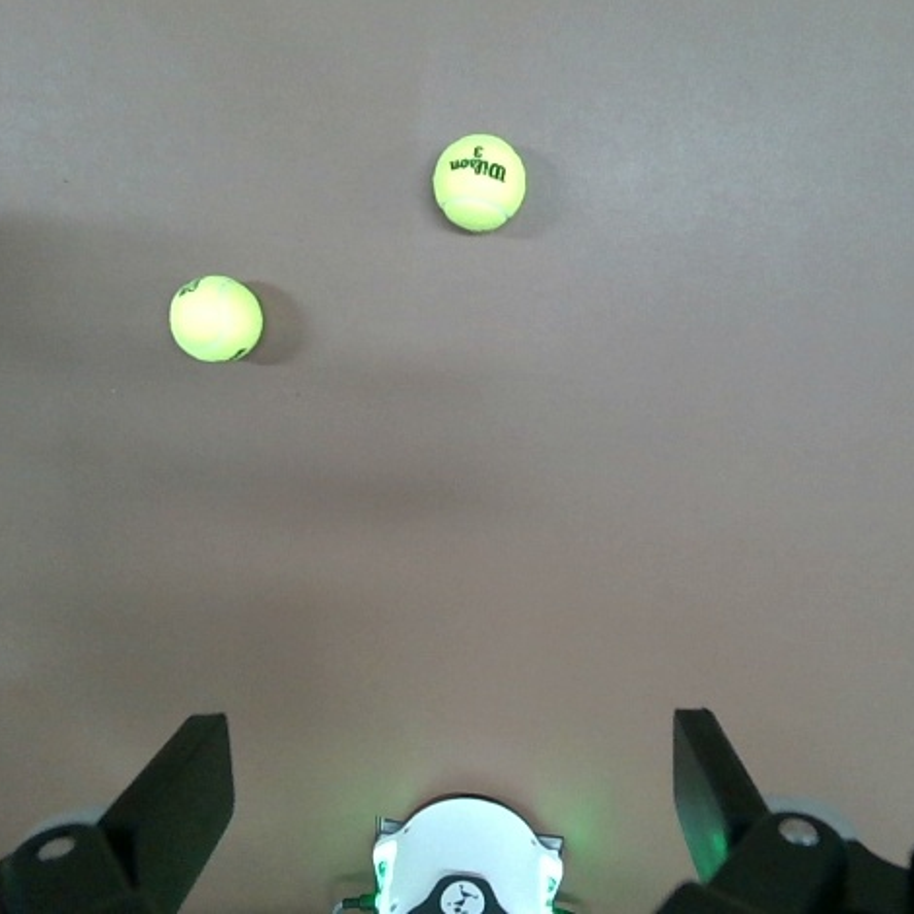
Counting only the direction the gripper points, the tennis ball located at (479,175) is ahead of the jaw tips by 39.7 centimetres.
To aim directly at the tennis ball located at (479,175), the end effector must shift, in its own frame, up.
